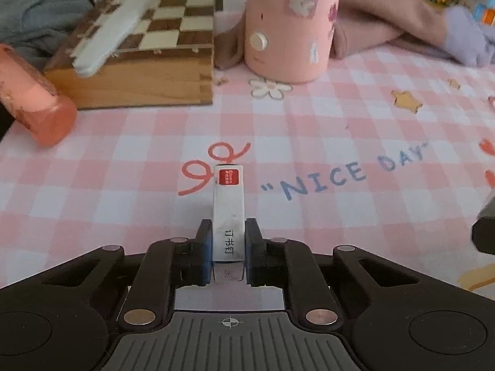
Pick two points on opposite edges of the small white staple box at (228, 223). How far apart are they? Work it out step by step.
Physical size ≈ 1.3 cm
Edges: (212, 223), (244, 223)
Apparent size = 244 − 212 = 32 px
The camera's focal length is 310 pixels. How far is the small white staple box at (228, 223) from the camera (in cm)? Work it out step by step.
Depth = focal length × physical size / apparent size = 310 × 1.3 / 32 = 12.6 cm
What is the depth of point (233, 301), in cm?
15.1
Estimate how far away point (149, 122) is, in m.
0.24
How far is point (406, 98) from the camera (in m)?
0.28
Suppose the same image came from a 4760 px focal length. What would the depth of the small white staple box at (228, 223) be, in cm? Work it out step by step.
Depth = focal length × physical size / apparent size = 4760 × 1.3 / 32 = 193.4 cm
